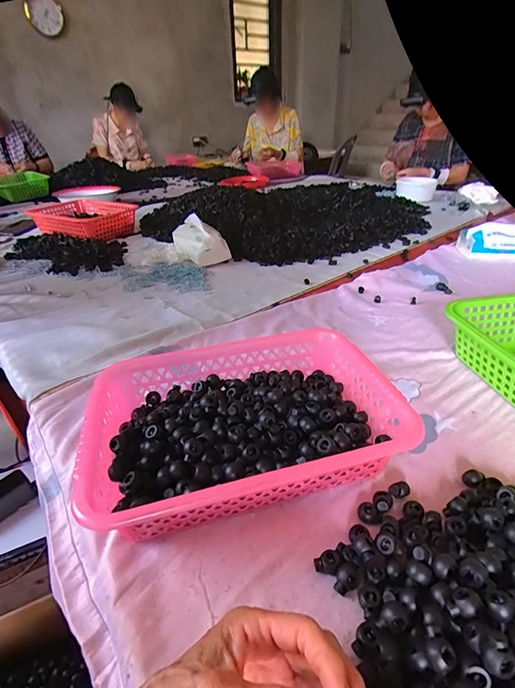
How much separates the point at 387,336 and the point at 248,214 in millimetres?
571

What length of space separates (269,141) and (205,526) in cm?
237.0

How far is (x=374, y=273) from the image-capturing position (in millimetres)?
780

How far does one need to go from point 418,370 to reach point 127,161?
2.52 metres

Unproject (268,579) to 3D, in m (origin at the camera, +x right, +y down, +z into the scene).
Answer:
(0.009, 0.190, 0.296)

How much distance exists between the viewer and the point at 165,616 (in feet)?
0.91

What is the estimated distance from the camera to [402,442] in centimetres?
31.6

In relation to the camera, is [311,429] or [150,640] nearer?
[150,640]

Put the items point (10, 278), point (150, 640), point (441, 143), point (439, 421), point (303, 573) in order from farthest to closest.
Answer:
point (441, 143), point (10, 278), point (439, 421), point (303, 573), point (150, 640)

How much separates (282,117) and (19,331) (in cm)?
203.3

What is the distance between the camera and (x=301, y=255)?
90.8 centimetres

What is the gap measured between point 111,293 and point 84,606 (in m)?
0.59

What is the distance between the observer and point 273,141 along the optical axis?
2225mm

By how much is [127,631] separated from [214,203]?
104.2 cm

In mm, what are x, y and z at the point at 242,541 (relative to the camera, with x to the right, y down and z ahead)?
(-13, 174, 323)

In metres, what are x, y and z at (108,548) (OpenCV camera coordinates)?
(-0.130, 0.179, 0.320)

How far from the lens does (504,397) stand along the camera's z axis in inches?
18.14

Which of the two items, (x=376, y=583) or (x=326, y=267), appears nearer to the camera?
(x=376, y=583)

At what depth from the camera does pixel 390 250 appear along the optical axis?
3.186ft

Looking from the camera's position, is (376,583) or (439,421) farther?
(439,421)

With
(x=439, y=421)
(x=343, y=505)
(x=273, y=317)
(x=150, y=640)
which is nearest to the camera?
(x=150, y=640)

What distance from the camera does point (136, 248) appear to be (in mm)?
991

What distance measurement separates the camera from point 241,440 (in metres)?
0.36
